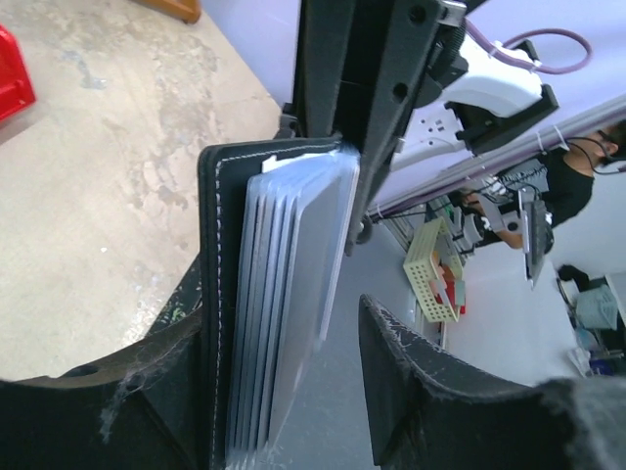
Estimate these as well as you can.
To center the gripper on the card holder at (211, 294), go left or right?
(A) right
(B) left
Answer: B
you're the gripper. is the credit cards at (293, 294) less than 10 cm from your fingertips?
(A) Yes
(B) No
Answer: A
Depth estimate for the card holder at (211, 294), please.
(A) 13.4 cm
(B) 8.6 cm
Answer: B
